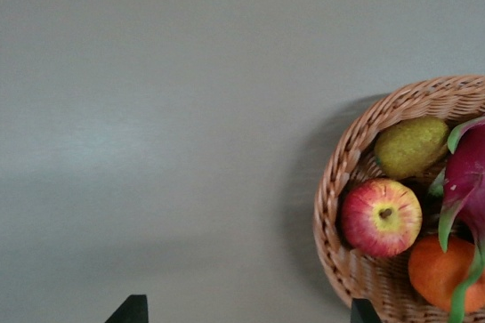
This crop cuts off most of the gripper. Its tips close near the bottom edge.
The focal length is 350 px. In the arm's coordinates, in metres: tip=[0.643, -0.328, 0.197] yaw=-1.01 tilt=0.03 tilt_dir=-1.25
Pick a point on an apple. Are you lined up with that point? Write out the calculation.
Apple: at (380, 213)
Spot straight below the gripper: (257, 227)
Error right in the image ≈ 0.111 m
Error up in the image ≈ 0.024 m
Image right, in the arm's axes = (cos(yaw), sin(yaw)) = (cos(-1.01), sin(-1.01)) = (0.532, -0.847)
Image up, in the arm's axes = (-sin(yaw), cos(yaw)) = (0.847, 0.532)
Move = error right × image right + error up × image up = 0.111 × (0.532, -0.847) + 0.024 × (0.847, 0.532) = (0.079, -0.081) m
New position = tip + move = (0.643, -0.328) + (0.079, -0.081) = (0.722, -0.409) m
Distance to move = √(0.079² + (-0.081)²) = 0.113 m
Lined up (within 0.02 m)? 0.113 ≥ 0.02, so no
